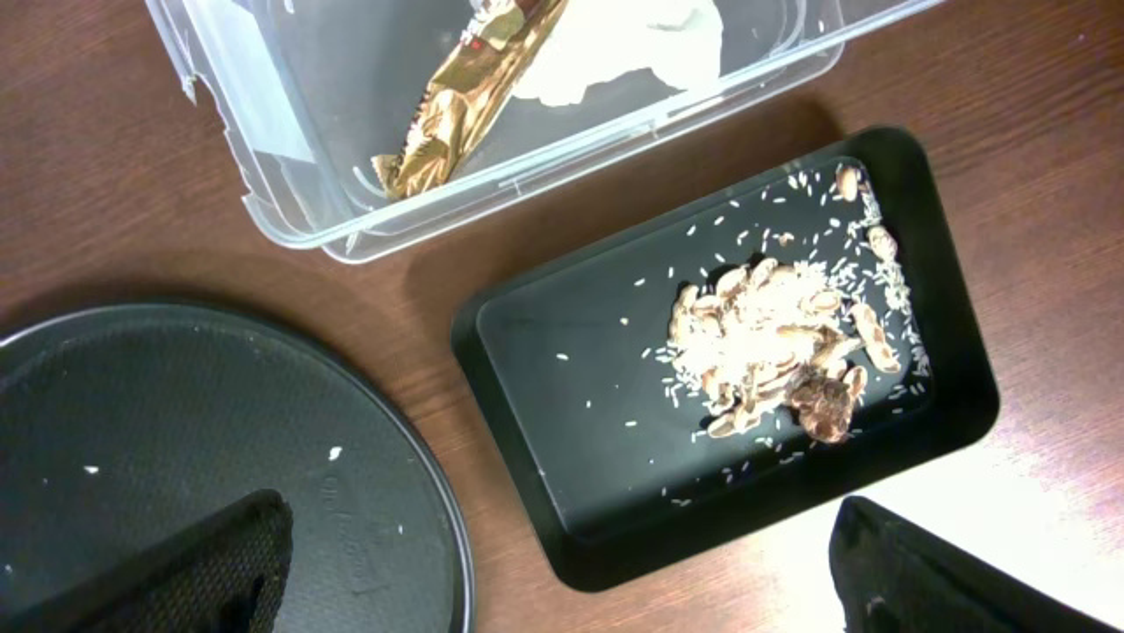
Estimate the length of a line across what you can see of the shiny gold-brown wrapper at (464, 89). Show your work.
Real size ≈ 3.8 cm
Edges: (437, 70), (498, 114)
Size in the image = sqrt((498 - 437)^2 + (114 - 70)^2) = 75 px
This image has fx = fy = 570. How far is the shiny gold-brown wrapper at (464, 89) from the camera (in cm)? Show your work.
Depth = focal length * real size / size in the image = 570 * 3.8 / 75 = 28.9 cm
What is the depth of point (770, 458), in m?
0.355
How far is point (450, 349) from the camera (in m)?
0.347
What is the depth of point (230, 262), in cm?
33.9
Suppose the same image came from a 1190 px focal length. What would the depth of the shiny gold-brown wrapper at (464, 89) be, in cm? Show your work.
Depth = focal length * real size / size in the image = 1190 * 3.8 / 75 = 60.3 cm
